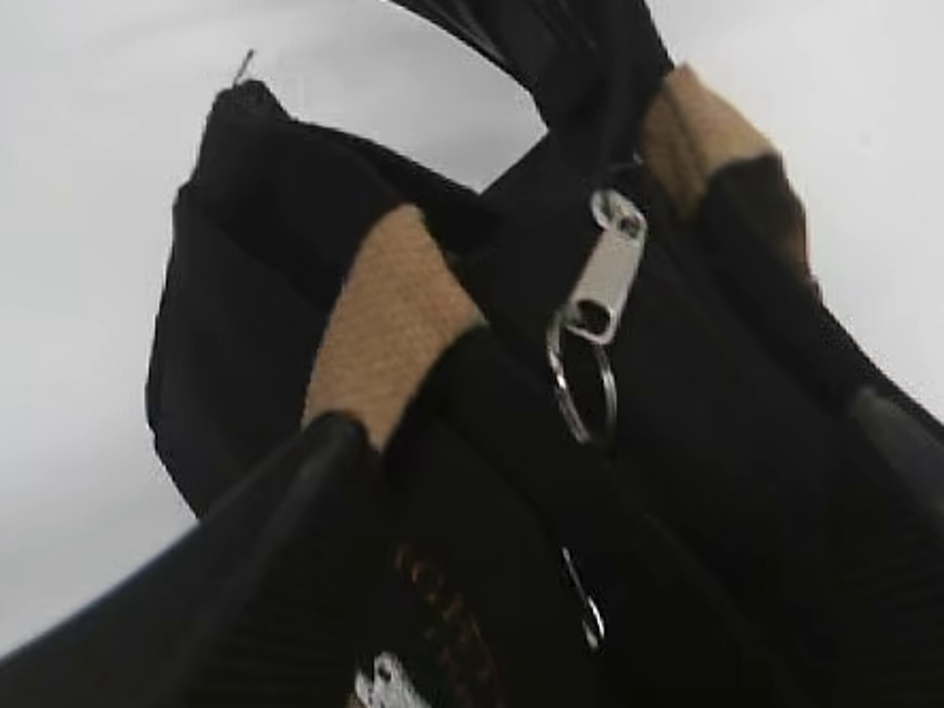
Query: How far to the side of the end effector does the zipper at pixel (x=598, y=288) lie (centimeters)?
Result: Left: 0.1 centimetres
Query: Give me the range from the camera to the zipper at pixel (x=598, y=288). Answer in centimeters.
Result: 18.5 centimetres
